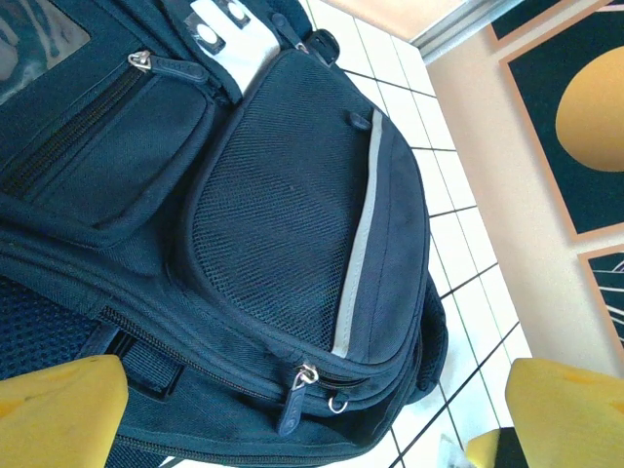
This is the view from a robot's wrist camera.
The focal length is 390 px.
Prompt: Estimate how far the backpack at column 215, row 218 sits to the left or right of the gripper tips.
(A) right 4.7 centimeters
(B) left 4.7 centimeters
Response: B

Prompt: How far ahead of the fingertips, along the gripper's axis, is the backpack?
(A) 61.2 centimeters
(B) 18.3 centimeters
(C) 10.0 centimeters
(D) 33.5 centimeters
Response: C

